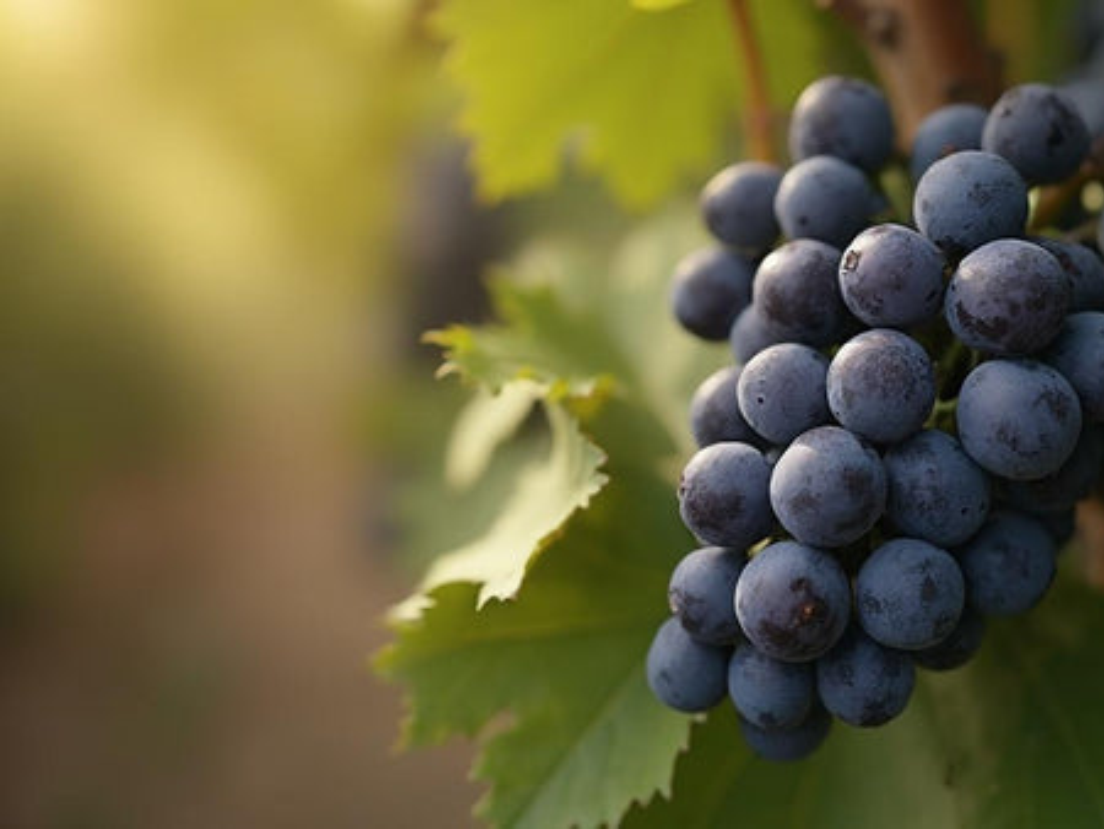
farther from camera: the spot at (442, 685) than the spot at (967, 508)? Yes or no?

yes

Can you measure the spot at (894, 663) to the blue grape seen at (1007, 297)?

0.047 metres

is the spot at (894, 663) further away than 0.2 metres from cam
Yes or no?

yes

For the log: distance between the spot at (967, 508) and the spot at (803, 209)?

0.050 metres

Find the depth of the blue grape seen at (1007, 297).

0.232 metres

